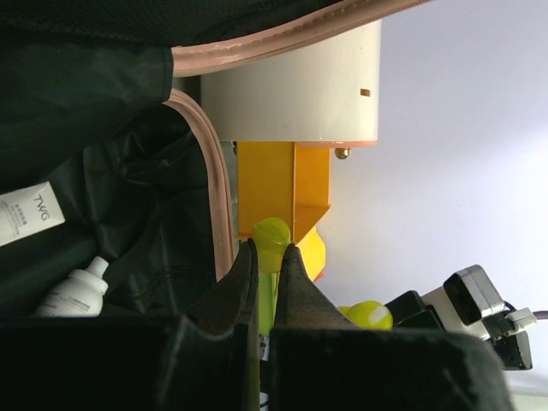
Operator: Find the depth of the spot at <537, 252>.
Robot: Estimated at 30.2 inches.
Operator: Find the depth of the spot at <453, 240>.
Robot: Estimated at 32.4 inches.
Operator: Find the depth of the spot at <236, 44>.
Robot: Estimated at 12.1 inches.
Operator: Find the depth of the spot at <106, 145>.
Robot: Estimated at 13.6 inches.
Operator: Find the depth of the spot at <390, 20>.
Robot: Estimated at 28.8 inches.
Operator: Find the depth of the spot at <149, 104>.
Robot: Estimated at 10.8 inches.
